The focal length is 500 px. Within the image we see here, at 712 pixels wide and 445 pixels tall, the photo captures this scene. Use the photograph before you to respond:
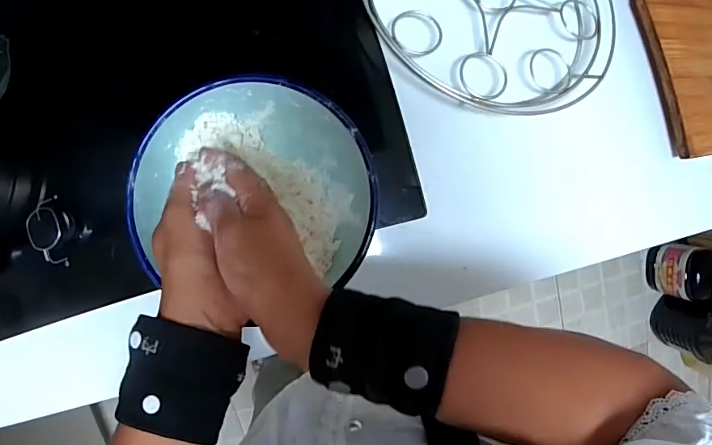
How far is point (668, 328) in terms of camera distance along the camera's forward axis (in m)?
1.292

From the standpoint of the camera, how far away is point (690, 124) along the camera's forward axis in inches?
17.79

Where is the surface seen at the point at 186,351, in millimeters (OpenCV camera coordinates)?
(-88, 66, 242)

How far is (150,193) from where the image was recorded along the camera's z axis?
35.7 cm

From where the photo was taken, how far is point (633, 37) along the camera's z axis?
48.2 cm

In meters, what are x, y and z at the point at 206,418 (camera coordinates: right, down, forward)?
(-0.082, 0.106, 0.248)

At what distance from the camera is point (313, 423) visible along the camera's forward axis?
282 millimetres

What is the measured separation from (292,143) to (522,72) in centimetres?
23.6

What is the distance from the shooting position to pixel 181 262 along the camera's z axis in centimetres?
26.0

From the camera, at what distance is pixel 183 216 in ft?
0.912

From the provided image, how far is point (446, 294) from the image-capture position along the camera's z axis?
1.469 feet

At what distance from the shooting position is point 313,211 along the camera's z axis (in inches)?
15.57

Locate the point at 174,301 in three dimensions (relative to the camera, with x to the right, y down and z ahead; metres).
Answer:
(-0.097, 0.040, 0.252)
